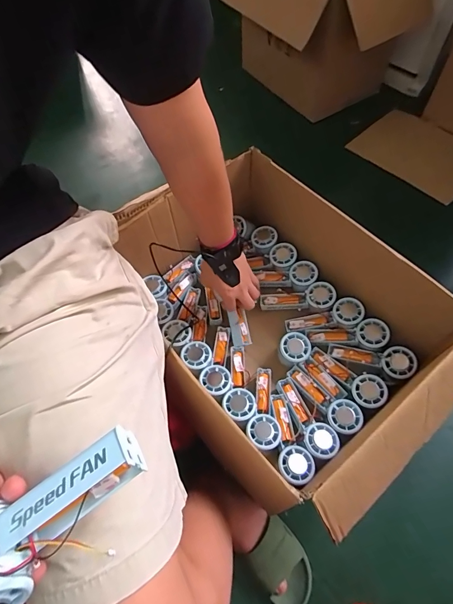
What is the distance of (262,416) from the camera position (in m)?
0.60

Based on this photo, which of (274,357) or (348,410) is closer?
(348,410)

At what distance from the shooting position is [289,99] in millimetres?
1445

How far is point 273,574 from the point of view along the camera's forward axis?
0.69 metres

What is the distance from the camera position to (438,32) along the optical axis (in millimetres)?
1282

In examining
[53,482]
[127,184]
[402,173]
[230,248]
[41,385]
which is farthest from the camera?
[402,173]

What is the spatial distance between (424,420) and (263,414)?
0.827 feet

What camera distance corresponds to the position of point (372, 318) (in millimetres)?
674

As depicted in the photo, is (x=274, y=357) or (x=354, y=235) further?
(x=274, y=357)

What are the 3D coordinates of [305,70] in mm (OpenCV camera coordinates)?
(295, -862, 1319)

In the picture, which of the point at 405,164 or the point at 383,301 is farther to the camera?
the point at 405,164

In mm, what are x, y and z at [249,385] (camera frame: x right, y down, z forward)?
(42, 155, 659)

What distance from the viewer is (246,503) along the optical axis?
70.9 cm

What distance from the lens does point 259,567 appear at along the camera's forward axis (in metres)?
0.70

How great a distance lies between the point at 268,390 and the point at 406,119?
4.189 feet

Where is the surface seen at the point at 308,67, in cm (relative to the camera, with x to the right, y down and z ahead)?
(30.2, -86.3, 130.5)

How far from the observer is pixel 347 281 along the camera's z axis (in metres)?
0.69

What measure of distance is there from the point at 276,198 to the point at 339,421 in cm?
44.2

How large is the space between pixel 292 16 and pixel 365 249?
1034 millimetres

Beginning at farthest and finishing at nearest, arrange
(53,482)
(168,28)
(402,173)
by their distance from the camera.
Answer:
(402,173) → (168,28) → (53,482)

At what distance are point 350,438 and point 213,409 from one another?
0.27 m

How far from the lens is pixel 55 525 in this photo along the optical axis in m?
0.24

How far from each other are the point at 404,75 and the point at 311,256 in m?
1.19
